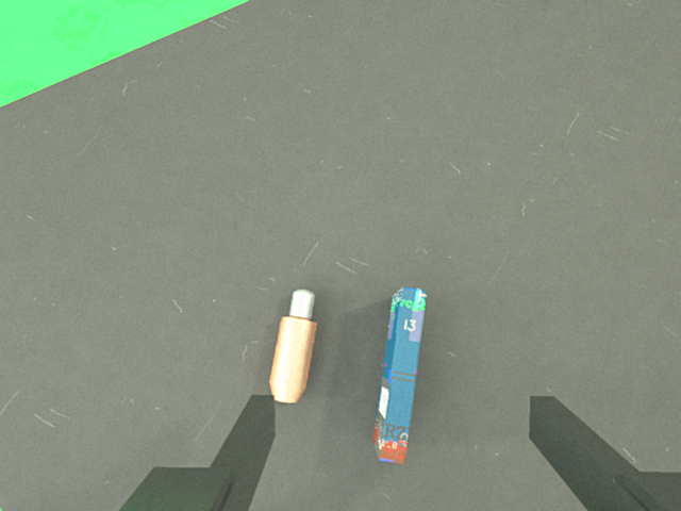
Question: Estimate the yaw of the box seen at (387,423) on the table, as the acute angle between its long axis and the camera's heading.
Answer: Around 9 degrees

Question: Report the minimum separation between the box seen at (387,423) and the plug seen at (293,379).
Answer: Around 3.5 cm

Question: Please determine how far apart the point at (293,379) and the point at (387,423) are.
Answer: Around 4.6 cm

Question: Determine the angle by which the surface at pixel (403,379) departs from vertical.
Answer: Around 90 degrees

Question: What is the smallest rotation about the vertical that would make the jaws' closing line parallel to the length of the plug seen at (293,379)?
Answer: Around 81 degrees

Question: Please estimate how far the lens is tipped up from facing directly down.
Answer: Around 12 degrees

